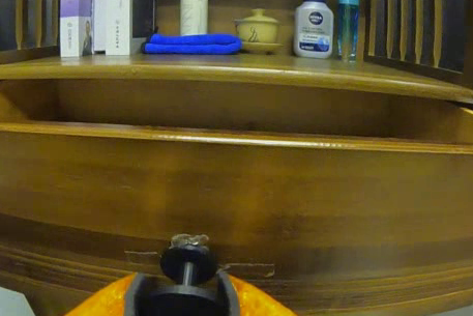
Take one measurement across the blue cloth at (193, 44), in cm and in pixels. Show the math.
Real span ≈ 13.2 cm
Edges: (145, 44), (240, 44)
Span in pixels = 240 − 145 = 95 px
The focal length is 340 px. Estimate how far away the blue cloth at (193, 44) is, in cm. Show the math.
Distance from the camera = focal length × real span ÷ span in pixels = 340 × 13.2 ÷ 95 = 47.2 cm
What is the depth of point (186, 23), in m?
0.488
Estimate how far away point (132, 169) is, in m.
0.145
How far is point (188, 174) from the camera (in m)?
0.143
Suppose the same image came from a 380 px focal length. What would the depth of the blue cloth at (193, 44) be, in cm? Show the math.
Distance from the camera = focal length × real span ÷ span in pixels = 380 × 13.2 ÷ 95 = 52.8 cm
